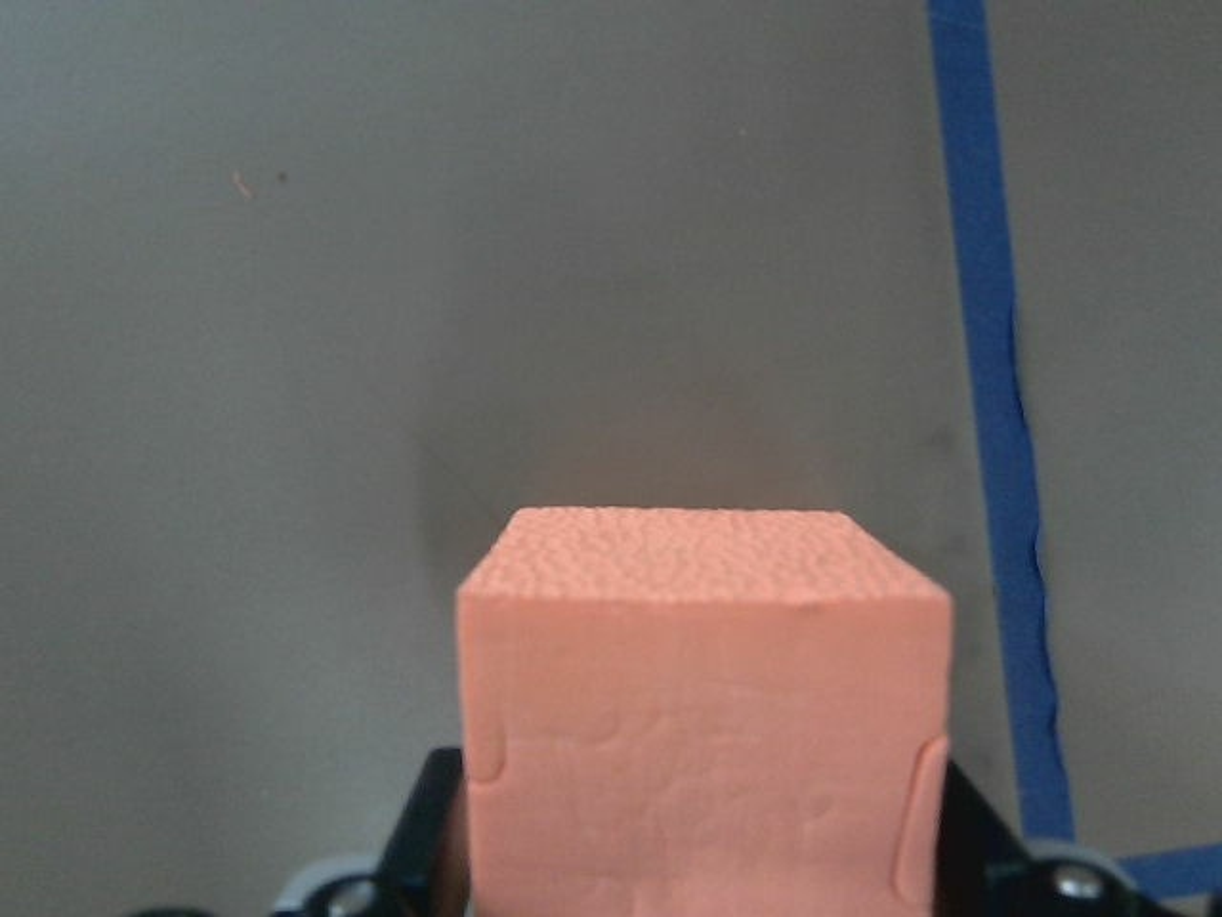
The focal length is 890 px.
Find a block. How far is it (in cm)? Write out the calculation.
Position in the image: (707, 688)
Edge pixels: (463, 712), (946, 712)
Size in pixels = 946 - 463 = 483 px
Real size ≈ 6.1 cm
Distance = focal length * real size / size in pixels = 890 * 6.1 / 483 = 11.2 cm
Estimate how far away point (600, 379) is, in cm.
16.3
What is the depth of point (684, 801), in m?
0.109
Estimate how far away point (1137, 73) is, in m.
0.155
